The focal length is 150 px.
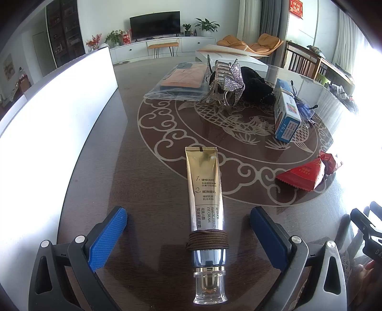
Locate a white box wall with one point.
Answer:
[59,114]

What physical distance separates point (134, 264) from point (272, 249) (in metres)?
0.099

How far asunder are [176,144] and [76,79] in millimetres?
148

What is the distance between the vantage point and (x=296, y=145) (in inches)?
6.20

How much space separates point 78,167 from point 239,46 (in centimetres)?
224.8

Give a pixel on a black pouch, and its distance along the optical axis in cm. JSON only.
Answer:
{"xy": [254, 82], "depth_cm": 19.0}

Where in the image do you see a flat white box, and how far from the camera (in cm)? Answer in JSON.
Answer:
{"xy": [231, 56], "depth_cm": 34.5}

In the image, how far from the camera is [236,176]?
13.3 cm

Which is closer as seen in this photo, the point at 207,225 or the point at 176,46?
the point at 207,225

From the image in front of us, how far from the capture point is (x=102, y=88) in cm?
18.5

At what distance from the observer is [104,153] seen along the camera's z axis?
0.152m

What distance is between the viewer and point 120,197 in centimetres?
12.2

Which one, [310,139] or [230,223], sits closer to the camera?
[230,223]

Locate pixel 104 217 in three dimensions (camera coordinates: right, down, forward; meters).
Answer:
(-0.074, 0.046, 0.110)

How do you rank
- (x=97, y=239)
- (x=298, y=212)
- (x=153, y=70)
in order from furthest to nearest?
1. (x=153, y=70)
2. (x=298, y=212)
3. (x=97, y=239)

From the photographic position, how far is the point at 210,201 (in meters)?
0.093

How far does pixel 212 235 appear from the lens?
81mm

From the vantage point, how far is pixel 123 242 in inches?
3.90

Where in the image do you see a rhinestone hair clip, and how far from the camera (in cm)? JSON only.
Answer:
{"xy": [225, 81], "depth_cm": 15.0}

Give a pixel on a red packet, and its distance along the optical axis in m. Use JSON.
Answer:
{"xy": [308, 173], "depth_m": 0.109}

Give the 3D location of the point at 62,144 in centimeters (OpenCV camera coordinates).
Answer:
(-13.2, -2.3, 11.2)

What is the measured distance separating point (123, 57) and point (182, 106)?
10.595ft
